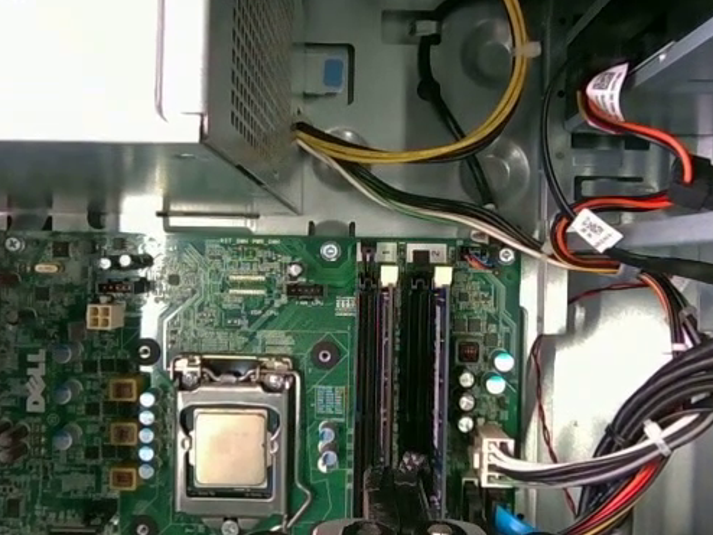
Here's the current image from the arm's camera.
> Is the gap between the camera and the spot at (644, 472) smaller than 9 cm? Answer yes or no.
no
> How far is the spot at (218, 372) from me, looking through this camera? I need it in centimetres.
~23.5 cm
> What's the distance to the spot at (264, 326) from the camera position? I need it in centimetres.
~23.7 cm
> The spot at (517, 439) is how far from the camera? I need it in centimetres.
~24.0 cm
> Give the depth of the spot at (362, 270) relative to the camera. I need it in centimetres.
~23.3 cm
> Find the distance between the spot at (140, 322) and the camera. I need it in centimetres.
~23.7 cm
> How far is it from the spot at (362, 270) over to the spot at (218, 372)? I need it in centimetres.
~7.3 cm
